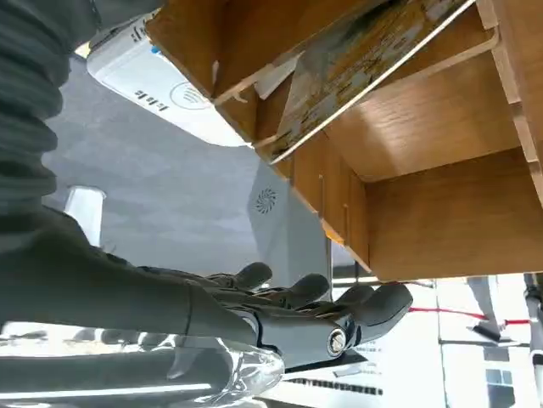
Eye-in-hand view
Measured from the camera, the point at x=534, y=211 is 0.17 m away.
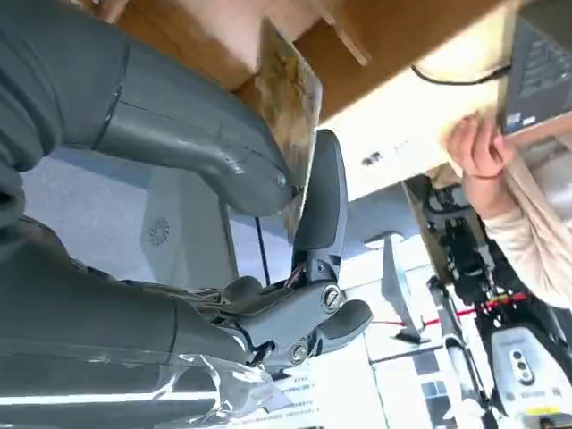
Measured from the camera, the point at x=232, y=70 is 0.28 m away.
